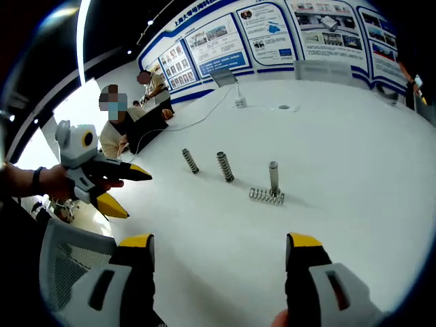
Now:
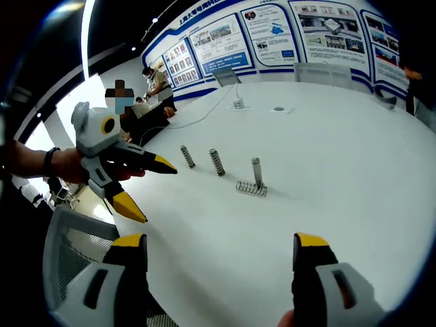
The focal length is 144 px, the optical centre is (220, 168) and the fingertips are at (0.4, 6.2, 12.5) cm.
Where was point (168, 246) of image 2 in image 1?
[174, 253]
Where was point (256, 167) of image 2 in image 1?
[273, 173]
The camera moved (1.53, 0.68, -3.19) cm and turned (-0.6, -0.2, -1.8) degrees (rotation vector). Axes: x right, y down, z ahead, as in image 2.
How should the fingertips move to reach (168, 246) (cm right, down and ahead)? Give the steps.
Same point in image 1: (174, 253)
Lens distortion: too large to triangulate
Depth ≈ 19.2 cm
Right of the camera ≈ -8.2 cm
Down from the camera ≈ 12.2 cm
From the fingertips = (right, down, depth) - fingertips = (-8.2, 12.2, 19.2) - (0.4, 6.2, 12.5) = (-8.6, 6.0, 6.7) cm
Between the fingers? no
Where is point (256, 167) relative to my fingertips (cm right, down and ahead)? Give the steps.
Same point in image 1: (273, 173)
Lens distortion: too large to triangulate
Depth ≈ 20.3 cm
Right of the camera = (x - centre x) * depth / focal length = (256 - 220) * 20.3 / 144 = 5.1 cm
Down from the camera = (y - centre y) * depth / focal length = (167 - 168) * 20.3 / 144 = -0.1 cm
From the fingertips = (right, down, depth) - fingertips = (5.1, -0.1, 20.3) - (0.4, 6.2, 12.5) = (4.7, -6.3, 7.8) cm
Between the fingers? no
